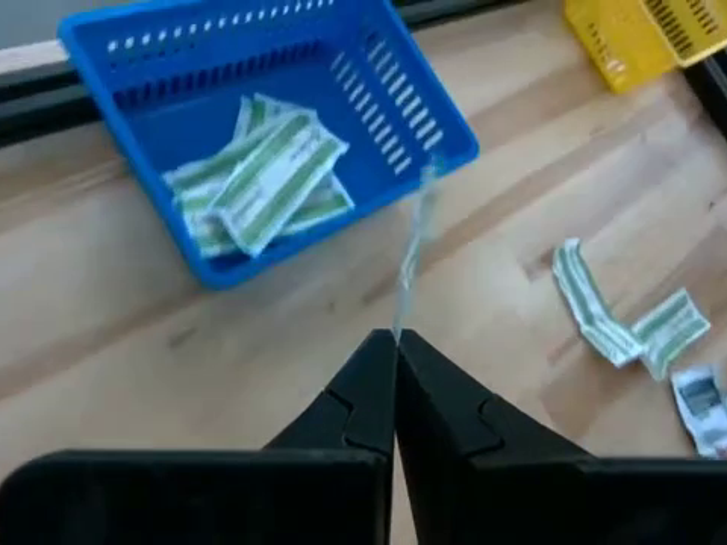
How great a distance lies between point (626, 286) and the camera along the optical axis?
1.171 feet

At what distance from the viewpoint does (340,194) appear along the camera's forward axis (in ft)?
0.841

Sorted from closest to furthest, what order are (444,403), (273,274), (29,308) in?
(444,403), (29,308), (273,274)

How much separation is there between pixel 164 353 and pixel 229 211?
6.9 cm

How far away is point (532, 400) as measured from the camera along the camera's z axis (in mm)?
289

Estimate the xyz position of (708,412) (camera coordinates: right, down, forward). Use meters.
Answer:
(0.244, 0.100, 0.351)

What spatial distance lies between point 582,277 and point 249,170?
235 mm

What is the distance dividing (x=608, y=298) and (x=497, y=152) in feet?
0.420

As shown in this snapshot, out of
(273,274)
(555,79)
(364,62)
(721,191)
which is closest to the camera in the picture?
(273,274)

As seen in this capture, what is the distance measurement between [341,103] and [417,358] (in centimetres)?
22.7

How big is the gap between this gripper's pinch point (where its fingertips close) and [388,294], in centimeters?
15.9

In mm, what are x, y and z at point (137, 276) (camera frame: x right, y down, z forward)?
(-100, 2, 214)

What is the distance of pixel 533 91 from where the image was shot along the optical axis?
0.379m

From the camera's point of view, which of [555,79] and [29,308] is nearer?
[29,308]

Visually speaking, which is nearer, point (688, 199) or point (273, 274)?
point (273, 274)

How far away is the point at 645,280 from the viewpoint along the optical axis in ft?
1.208

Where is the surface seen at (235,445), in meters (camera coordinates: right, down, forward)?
(-0.056, 0.075, 0.211)

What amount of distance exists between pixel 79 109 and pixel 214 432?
6.11 inches

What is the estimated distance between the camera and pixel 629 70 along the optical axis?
407 mm

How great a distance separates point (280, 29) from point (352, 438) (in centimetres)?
24.1

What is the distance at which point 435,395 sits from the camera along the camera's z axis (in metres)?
0.075

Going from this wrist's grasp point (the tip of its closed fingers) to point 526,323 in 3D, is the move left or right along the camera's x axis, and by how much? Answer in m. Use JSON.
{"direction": "right", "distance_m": 0.093}

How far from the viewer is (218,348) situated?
22.0cm

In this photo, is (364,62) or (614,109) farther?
(614,109)

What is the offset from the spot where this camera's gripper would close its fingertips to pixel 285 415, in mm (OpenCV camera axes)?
(-43, 46, 115)

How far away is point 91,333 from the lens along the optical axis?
7.83 inches

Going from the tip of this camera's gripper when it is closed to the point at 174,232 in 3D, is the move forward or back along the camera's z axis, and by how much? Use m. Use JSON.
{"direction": "forward", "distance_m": 0.064}
